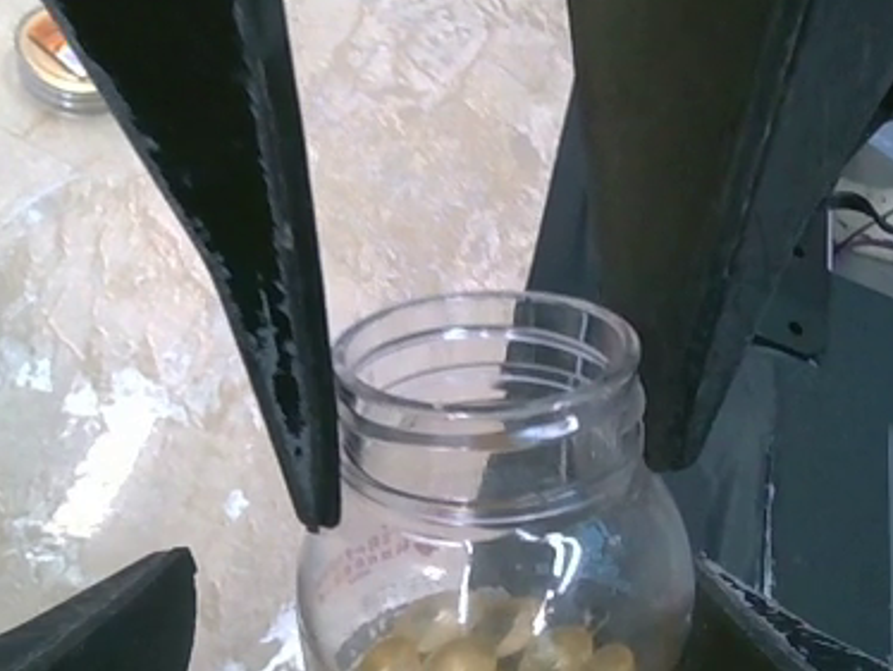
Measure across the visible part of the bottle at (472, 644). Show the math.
Actual size: about 4.5 cm
Opposite edges: (304, 644), (684, 644)
Size in pixels = 684 - 304 = 380 px
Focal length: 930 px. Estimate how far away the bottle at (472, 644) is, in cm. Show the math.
Depth = focal length * actual size / size in pixels = 930 * 4.5 / 380 = 11.0 cm
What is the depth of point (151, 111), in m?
0.071
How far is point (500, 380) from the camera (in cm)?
10.3
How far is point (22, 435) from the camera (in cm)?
26.2
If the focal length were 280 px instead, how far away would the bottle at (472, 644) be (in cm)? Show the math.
Depth = focal length * actual size / size in pixels = 280 * 4.5 / 380 = 3.3 cm
